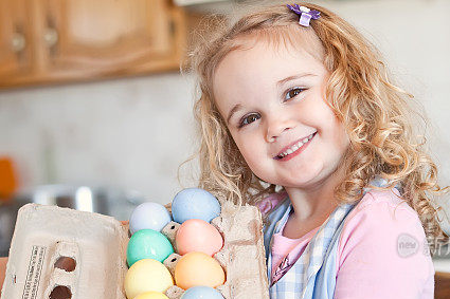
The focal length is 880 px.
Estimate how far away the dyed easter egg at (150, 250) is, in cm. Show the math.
Edges: (126, 248), (173, 249)
Real size ≈ 5.9 cm
Apparent size = sqrt((173 - 126)^2 + (249 - 248)^2) = 47 px
Depth = focal length * real size / apparent size = 880 * 5.9 / 47 = 110.5 cm
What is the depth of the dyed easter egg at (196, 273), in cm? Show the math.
Edges: (173, 272), (224, 272)
Real size ≈ 6.1 cm
Apparent size = 224 - 173 = 51 px
Depth = focal length * real size / apparent size = 880 * 6.1 / 51 = 105.3 cm
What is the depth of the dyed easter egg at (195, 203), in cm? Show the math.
Edges: (171, 206), (220, 206)
Real size ≈ 6.7 cm
Apparent size = 220 - 171 = 49 px
Depth = focal length * real size / apparent size = 880 * 6.7 / 49 = 120.3 cm
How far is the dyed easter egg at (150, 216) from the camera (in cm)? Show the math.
Edges: (129, 220), (171, 220)
Real size ≈ 5.7 cm
Apparent size = 171 - 129 = 42 px
Depth = focal length * real size / apparent size = 880 * 5.7 / 42 = 119.4 cm
